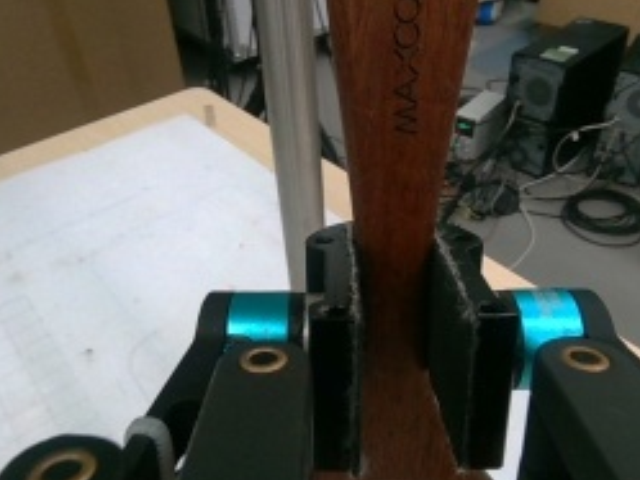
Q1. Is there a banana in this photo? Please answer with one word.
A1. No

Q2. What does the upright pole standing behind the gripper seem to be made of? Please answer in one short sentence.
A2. The pole seems to be made of metal.

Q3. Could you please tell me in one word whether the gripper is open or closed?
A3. Closed

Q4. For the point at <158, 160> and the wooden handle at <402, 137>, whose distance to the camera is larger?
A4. point at <158, 160>

